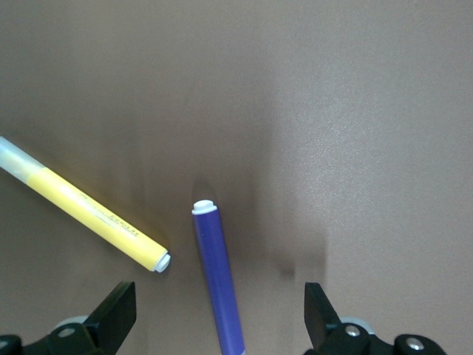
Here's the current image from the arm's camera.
vertical gripper-frame offset to the yellow pen @ column 85, row 210?
[A] down: 4.4 centimetres
[B] up: 4.4 centimetres
[B]
Whether the yellow pen @ column 85, row 210 is to the gripper's right.
[A] No
[B] Yes
[A]
What is the forward (approach-axis) distance from the jaw tips to the yellow pen @ column 85, row 210? (in cm)
1.0 centimetres
